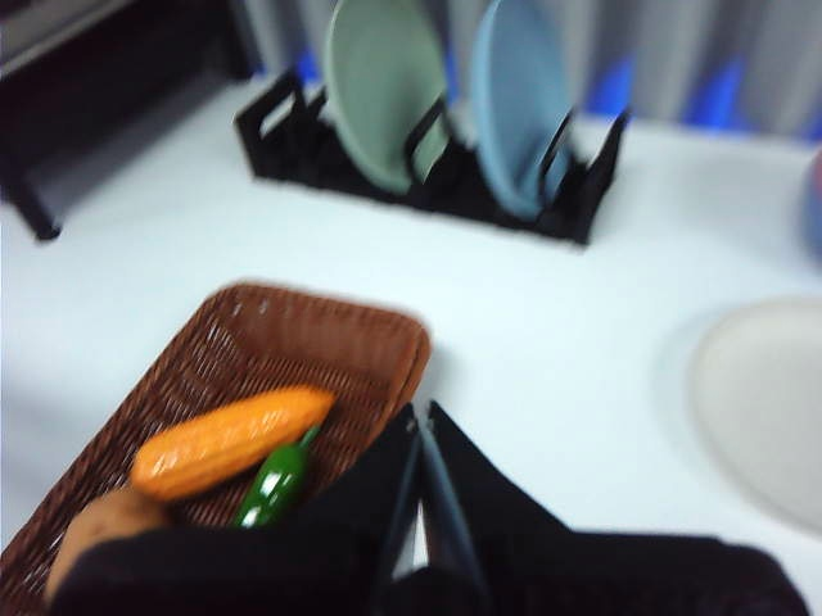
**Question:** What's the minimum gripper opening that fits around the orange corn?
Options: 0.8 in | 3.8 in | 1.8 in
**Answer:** 1.8 in

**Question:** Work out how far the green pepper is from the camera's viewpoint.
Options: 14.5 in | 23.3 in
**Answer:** 14.5 in

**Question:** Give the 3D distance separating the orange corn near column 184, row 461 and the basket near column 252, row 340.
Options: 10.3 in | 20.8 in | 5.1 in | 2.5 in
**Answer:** 5.1 in

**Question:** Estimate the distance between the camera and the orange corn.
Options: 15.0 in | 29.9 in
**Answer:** 15.0 in

